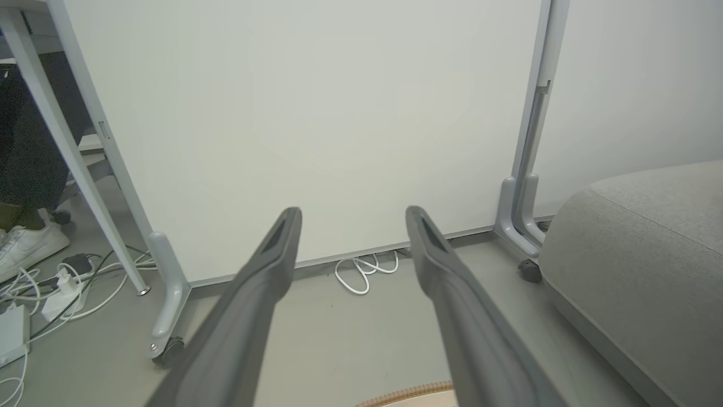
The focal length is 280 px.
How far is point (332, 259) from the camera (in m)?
0.79
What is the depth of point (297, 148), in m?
0.64
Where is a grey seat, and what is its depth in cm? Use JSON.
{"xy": [631, 256], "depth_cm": 42.3}
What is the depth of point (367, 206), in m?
0.74
